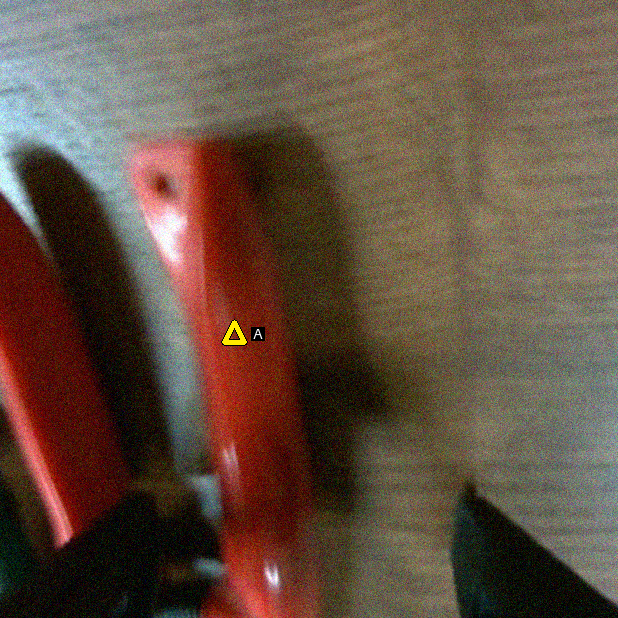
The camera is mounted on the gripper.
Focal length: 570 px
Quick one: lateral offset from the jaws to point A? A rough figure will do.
1 cm left.

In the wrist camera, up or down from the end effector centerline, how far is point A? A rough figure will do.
3 cm up.

